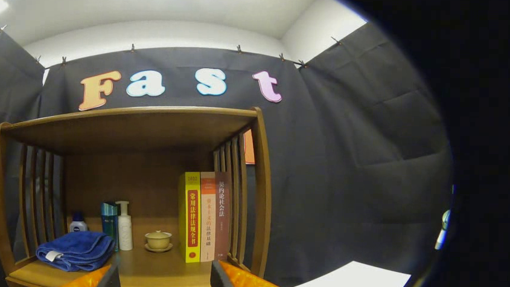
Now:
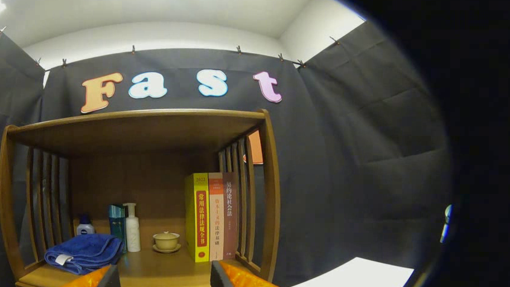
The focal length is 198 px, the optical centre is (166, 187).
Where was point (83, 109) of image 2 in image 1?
[81, 107]
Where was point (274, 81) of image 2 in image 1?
[274, 81]
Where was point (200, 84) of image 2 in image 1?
[199, 83]
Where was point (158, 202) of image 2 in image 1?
[151, 201]
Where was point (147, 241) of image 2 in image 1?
[139, 240]
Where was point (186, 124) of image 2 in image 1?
[177, 122]
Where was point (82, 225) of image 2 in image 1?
[75, 222]
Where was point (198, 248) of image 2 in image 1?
[189, 248]
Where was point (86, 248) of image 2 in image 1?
[76, 245]
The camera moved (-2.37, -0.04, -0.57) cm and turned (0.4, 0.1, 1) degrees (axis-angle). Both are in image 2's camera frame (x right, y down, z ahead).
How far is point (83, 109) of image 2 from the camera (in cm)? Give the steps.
Match in image 1: (81, 107)
Lens distortion: too large to triangulate
Estimated depth ≈ 99.9 cm
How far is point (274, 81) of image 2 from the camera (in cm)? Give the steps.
Match in image 1: (274, 81)
Lens distortion: too large to triangulate
Estimated depth ≈ 98.2 cm
